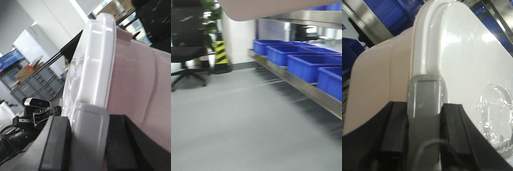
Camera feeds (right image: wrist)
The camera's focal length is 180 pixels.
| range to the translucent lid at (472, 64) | 7.1 in |
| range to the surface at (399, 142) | 3.0 in |
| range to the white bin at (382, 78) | 6.2 in |
